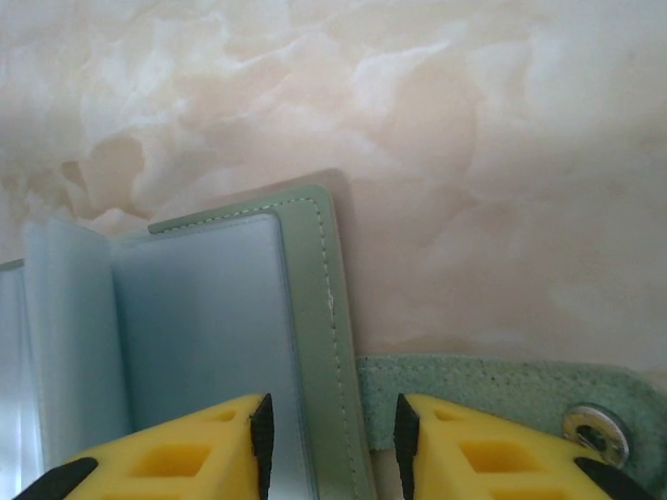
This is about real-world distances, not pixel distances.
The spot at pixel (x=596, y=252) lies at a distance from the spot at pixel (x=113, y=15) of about 0.152 m.
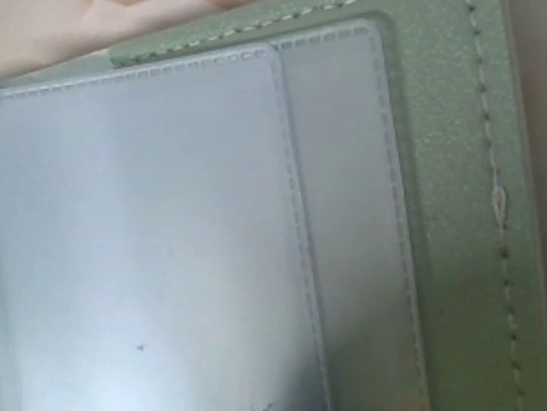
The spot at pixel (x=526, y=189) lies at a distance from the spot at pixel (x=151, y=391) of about 0.060 m.
